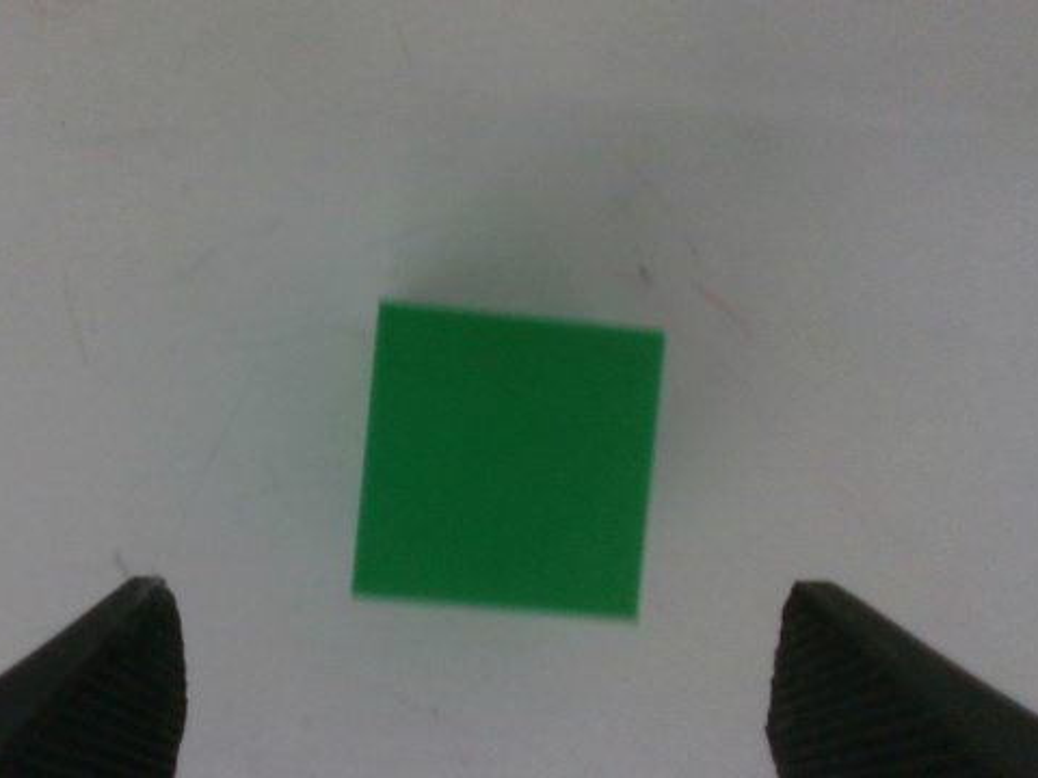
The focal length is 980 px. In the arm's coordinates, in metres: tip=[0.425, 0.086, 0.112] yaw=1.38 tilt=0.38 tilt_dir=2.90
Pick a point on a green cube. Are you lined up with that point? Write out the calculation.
Green cube: pixel (509, 459)
Where the gripper would land: (461, 577)
Gap right in the image ≈ 0.008 m
Gap up in the image ≈ 0.021 m
Image right, in the arm's axes = (cos(yaw), sin(yaw)) = (cos(1.38), sin(1.38)) = (0.190, 0.982)
Image up, in the arm's axes = (-sin(yaw), cos(yaw)) = (-0.982, 0.190)
Move = gap right × image right + gap up × image up = 0.008 × (0.190, 0.982) + 0.021 × (-0.982, 0.190) = (-0.019, 0.012) m
Goal = tip + move = (0.425, 0.086) + (-0.019, 0.012) = (0.406, 0.098) m
Distance to move = √((-0.019)² + 0.012²) = 0.022 m
Lined up (within 0.02 m)? 0.022 ≥ 0.02, so no
